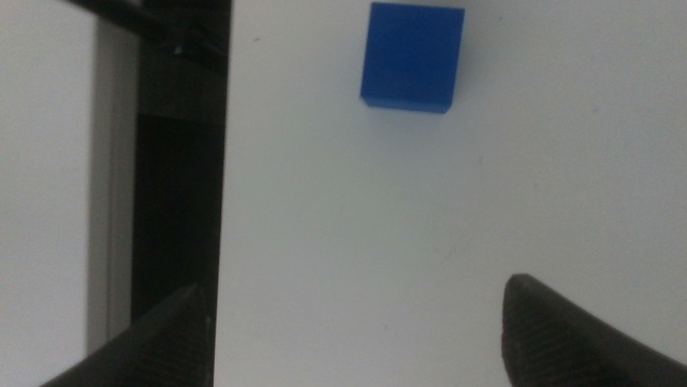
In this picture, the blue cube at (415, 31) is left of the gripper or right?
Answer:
Right!
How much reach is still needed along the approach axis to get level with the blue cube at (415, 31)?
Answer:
About 15.8 centimeters along the axis.
